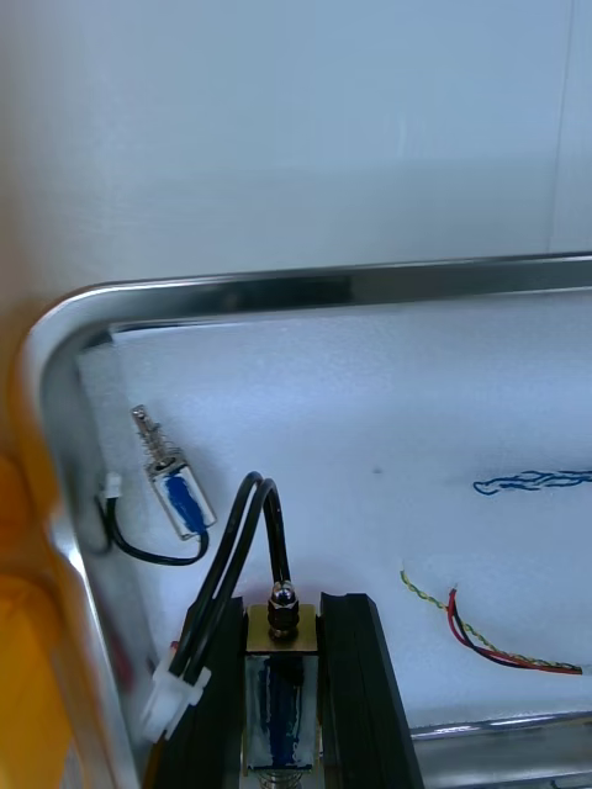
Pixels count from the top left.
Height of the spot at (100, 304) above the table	3 centimetres
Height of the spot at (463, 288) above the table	3 centimetres
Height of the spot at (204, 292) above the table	3 centimetres
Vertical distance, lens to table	17 centimetres
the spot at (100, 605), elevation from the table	2 centimetres
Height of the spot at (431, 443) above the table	0 centimetres
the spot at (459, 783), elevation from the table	2 centimetres
